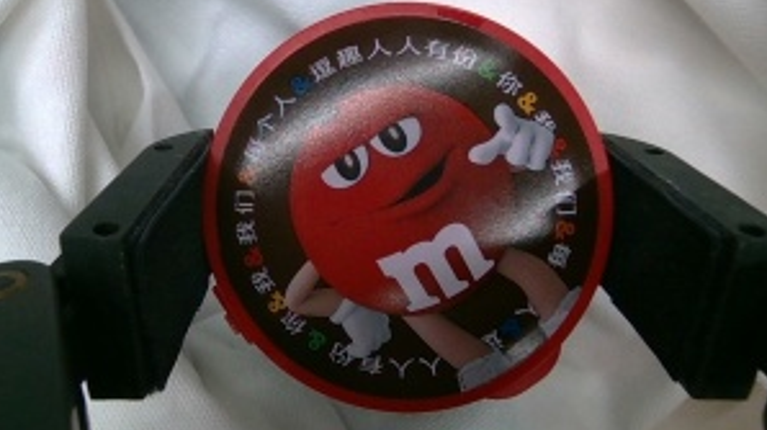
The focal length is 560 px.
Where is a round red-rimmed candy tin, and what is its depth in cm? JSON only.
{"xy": [407, 202], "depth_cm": 7.5}
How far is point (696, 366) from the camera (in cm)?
6.9
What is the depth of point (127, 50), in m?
0.161
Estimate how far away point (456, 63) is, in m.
0.076
